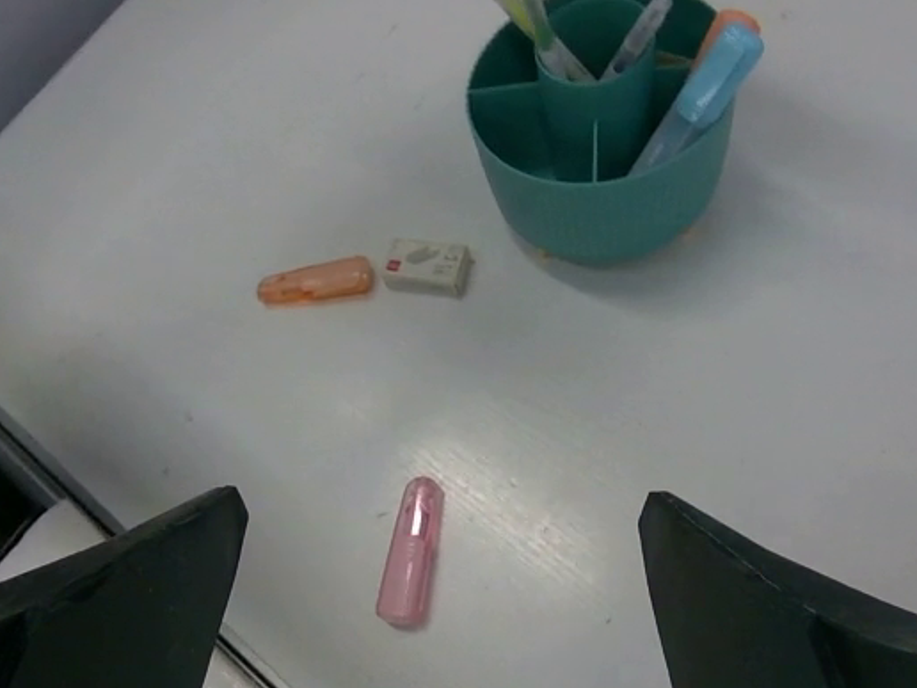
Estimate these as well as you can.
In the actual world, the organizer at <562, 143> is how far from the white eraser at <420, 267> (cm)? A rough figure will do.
12 centimetres
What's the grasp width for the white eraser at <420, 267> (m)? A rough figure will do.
0.03 metres
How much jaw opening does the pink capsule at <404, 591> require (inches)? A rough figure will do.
1 inch
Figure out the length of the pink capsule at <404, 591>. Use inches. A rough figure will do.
3 inches
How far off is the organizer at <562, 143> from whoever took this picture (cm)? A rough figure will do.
40 centimetres
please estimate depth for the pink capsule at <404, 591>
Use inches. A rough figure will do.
15 inches
